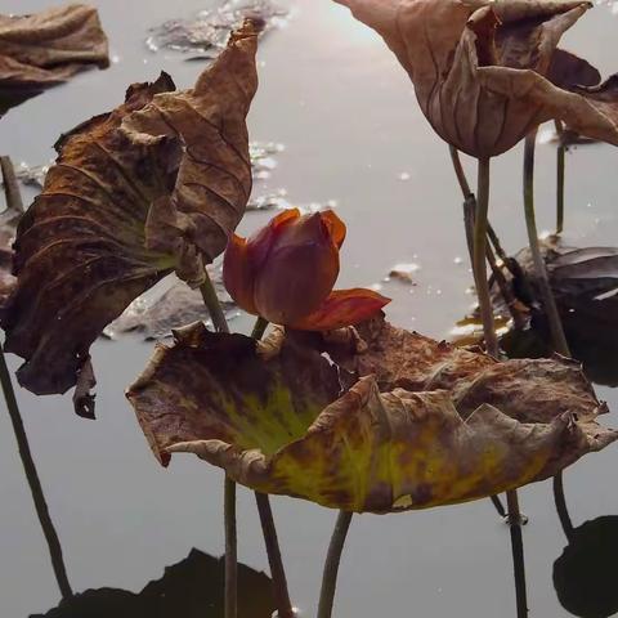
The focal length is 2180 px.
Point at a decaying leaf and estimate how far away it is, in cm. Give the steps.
Position in the image: (367, 421)
Opposite edges: (131, 402), (614, 437)
Size in pixels = sqrt((614 - 131)^2 + (437 - 402)^2) = 484 px
Real size ≈ 33.4 cm
Depth = focal length * real size / size in pixels = 2180 * 33.4 / 484 = 150.4 cm
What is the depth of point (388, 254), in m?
2.422
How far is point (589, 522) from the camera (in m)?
1.945
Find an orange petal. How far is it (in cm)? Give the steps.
Position in the image: (343, 310)
Opposite edges: (291, 327), (384, 296)
Size in pixels = sqrt((384 - 291)^2 + (327 - 296)^2) = 98 px
Real size ≈ 7.3 cm
Depth = focal length * real size / size in pixels = 2180 * 7.3 / 98 = 162.4 cm
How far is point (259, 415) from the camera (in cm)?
162.8
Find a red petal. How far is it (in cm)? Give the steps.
Position in the image: (296, 271)
Opposite edges: (273, 322), (321, 213)
Size in pixels = sqrt((321 - 273)^2 + (322 - 213)^2) = 119 px
Real size ≈ 8.8 cm
Depth = focal length * real size / size in pixels = 2180 * 8.8 / 119 = 161.2 cm
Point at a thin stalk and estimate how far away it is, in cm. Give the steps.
Position in the image: (543, 294)
Opposite edges: (528, 135), (567, 533)
Size in pixels = sqrt((567 - 528)^2 + (533 - 135)^2) = 400 px
Real size ≈ 38.5 cm
Depth = focal length * real size / size in pixels = 2180 * 38.5 / 400 = 209.8 cm
